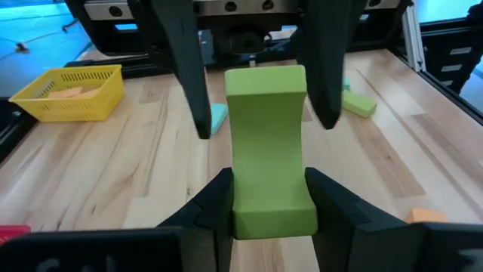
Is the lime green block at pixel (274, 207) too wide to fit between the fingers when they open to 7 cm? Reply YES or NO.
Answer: NO.
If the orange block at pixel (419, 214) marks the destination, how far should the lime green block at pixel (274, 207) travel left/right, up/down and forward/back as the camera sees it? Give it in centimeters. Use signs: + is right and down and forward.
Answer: 15.8, 4.9, 14.5
